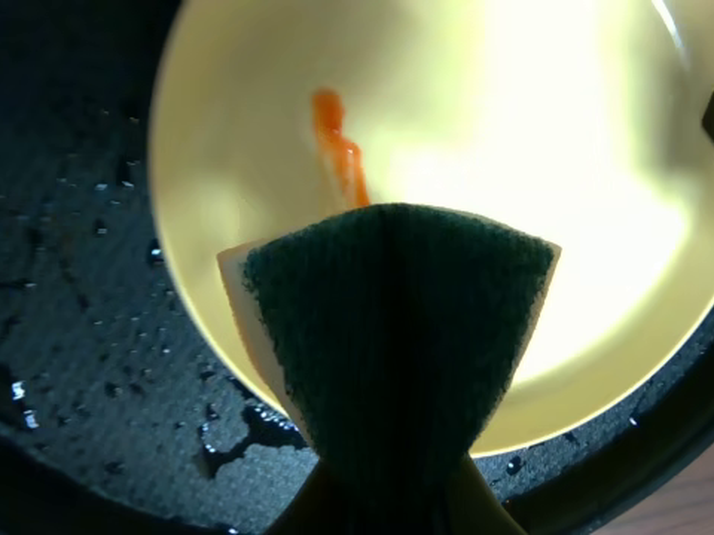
how far between the spot at x=452, y=51 and the spot at x=244, y=488
A) 16.8 centimeters
B) 28.3 centimeters
Answer:
A) 16.8 centimeters
How far into the scene is the spot at x=197, y=367, counting from the camera?
A) 91.0 centimeters
B) 29.3 centimeters
C) 51.6 centimeters
D) 16.6 centimeters
Answer:
D) 16.6 centimeters
Let me know how far beyond the spot at x=452, y=51 the spot at x=244, y=488 sits along the viewing direction.
A) 0.4 centimeters
B) 1.9 centimeters
C) 3.8 centimeters
D) 0.9 centimeters
Answer:
C) 3.8 centimeters
Farther one, the spot at x=165, y=244 or the spot at x=278, y=415?
A) the spot at x=165, y=244
B) the spot at x=278, y=415
Answer:
B) the spot at x=278, y=415
how far away is the spot at x=353, y=237 from the camera in this shot
A) 7.5 centimeters
B) 12.4 centimeters
Answer:
A) 7.5 centimeters
depth from camera for the spot at x=579, y=131
A) 15.5 centimeters
B) 9.7 centimeters
Answer:
A) 15.5 centimeters
